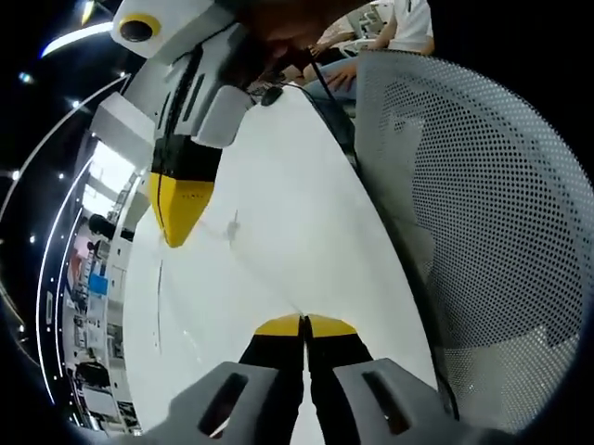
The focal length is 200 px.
> Tell me the distance between the spot at (191, 357) and the spot at (378, 186). I need it in metres. Roughly is fine.
Estimated: 0.45 m.
> Please report the distance between the lens and the spot at (191, 357). I need it in metres. Roughly is fine.
I'd estimate 0.28 m.
> What is the true 3D distance from the spot at (244, 154) to the spot at (272, 311)? I need it in metres. Roughly is fine.
0.38 m or so.
> i need the depth for the spot at (244, 154)
I need it in metres. Roughly is fine.
0.47 m from the camera.
> Tell which is farther away: the spot at (272, 311) or the spot at (406, 362).
The more distant is the spot at (272, 311).
> Compute the norm of the vector from the spot at (379, 313) to the spot at (406, 362). I need it in metres. Roughly is fine.
Roughly 0.07 m.
> The spot at (379, 313) or the spot at (378, 186): which one is farther away from the camera?
The spot at (378, 186) sits farther back.
> Checking: how far is the spot at (204, 331) from my camera right now? I need it in metres. Roughly is fine.
0.29 m, roughly.
